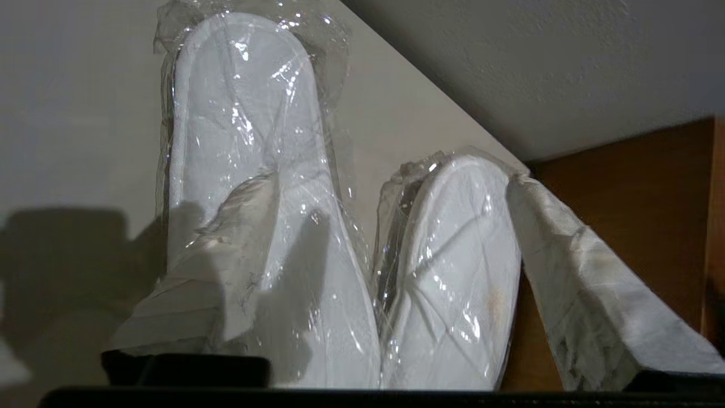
more distant: the spot at pixel (x=327, y=35) or the spot at pixel (x=169, y=17): the spot at pixel (x=327, y=35)
the spot at pixel (x=350, y=150) camera range: 289 millimeters
spatial distance the spot at pixel (x=327, y=89) to the spot at pixel (x=358, y=156): 58 millimeters
depth at the spot at pixel (x=327, y=89): 285 millimeters
